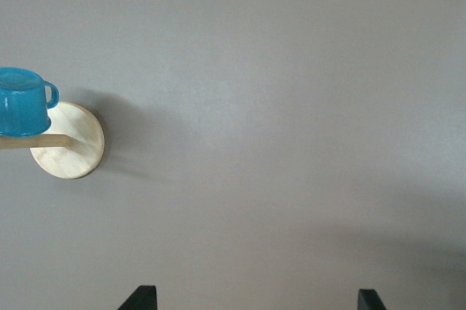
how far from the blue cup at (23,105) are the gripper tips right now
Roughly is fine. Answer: Around 18 in, I'd say.
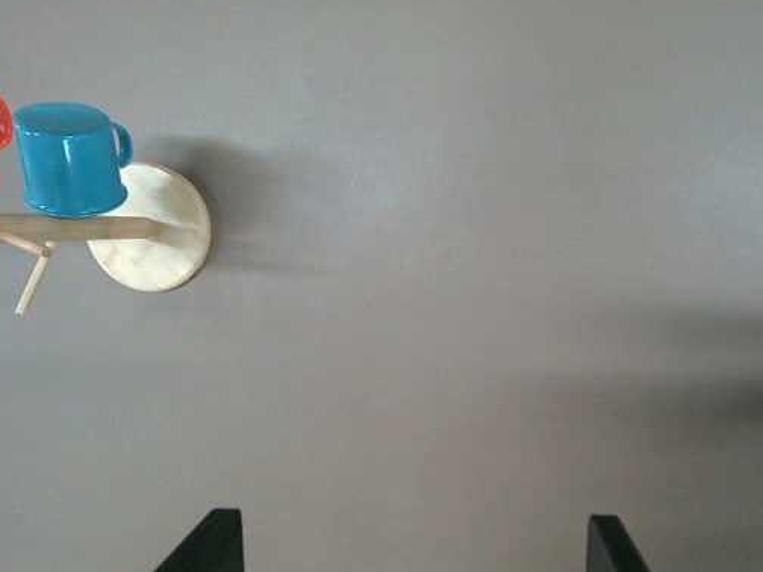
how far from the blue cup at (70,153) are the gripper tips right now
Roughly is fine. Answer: Around 17 in, I'd say.
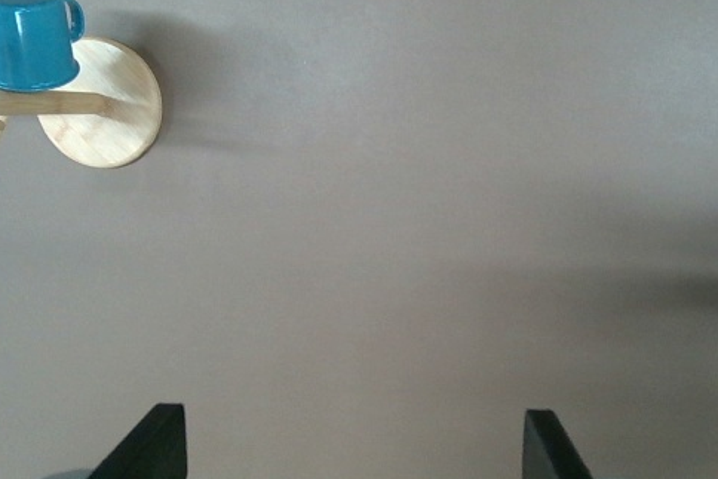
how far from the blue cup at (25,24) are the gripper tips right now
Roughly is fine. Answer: Around 17 in, I'd say.
